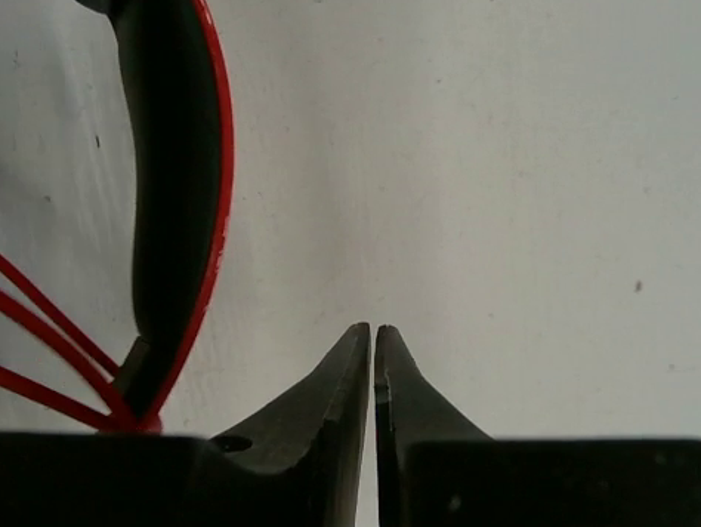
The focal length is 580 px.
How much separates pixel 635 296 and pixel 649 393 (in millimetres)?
69

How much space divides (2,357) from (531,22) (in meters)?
0.236

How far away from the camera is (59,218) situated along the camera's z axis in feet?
0.581

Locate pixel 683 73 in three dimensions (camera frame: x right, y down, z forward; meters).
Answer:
(0.184, -0.105, 0.306)

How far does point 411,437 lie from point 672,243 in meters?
0.311

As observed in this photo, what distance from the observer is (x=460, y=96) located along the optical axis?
23.8 cm

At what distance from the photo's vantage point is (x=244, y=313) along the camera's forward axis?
20.9 cm

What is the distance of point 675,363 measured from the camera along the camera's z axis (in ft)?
1.148

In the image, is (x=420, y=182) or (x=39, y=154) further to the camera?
(x=420, y=182)

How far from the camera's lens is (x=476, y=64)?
0.784ft

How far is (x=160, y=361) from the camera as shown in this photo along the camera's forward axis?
0.394ft

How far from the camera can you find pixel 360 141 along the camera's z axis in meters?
0.219

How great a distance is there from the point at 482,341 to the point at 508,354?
0.74 inches

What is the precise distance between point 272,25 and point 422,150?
7.4 cm

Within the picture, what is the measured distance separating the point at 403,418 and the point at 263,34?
15.3 centimetres

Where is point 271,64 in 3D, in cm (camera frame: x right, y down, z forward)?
(-2.6, -6.7, 19.9)

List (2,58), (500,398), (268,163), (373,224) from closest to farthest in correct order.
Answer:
(2,58) < (268,163) < (373,224) < (500,398)

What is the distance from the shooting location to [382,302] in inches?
9.30

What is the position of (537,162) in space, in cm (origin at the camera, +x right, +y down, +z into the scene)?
(8.7, -4.7, 26.5)

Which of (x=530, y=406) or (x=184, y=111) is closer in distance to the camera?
(x=184, y=111)

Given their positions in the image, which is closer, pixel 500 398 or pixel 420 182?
pixel 420 182

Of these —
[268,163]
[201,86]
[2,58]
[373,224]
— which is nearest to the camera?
[201,86]

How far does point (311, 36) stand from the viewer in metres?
0.204
